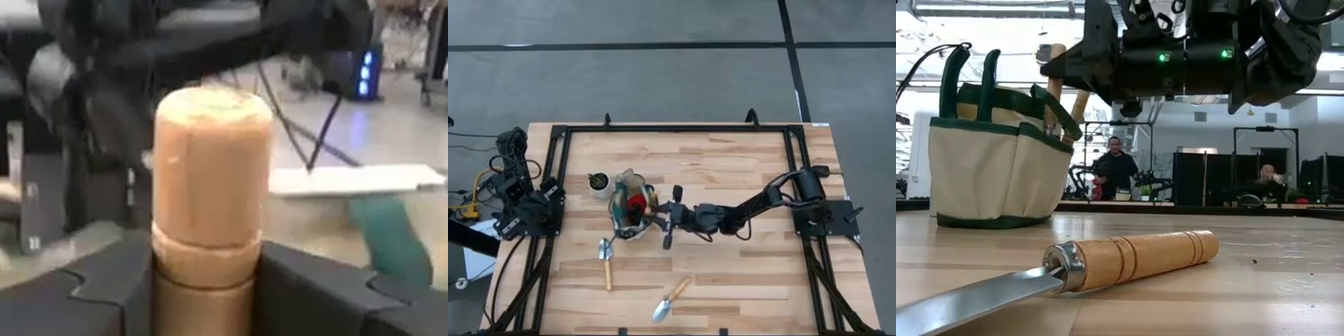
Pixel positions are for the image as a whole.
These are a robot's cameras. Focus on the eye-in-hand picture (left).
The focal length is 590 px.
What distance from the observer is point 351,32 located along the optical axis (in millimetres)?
560

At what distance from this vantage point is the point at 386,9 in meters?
5.48

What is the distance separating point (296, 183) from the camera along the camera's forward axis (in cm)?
65.0

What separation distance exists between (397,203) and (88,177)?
0.27 meters

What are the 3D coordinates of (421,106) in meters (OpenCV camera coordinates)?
(1.586, -0.502, 5.087)

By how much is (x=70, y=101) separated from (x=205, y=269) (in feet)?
1.12

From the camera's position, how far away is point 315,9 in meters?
0.54

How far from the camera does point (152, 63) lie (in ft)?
1.45

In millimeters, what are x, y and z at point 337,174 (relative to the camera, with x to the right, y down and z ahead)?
(124, 7, 688)

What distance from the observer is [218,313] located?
0.10 meters

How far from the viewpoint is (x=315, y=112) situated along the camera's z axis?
183.38 inches

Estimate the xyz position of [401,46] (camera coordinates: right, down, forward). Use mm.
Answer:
(1587, -1110, 5642)

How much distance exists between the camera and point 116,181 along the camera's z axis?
447mm

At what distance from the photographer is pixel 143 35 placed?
0.43 metres

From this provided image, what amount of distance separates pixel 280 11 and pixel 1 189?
31.0cm
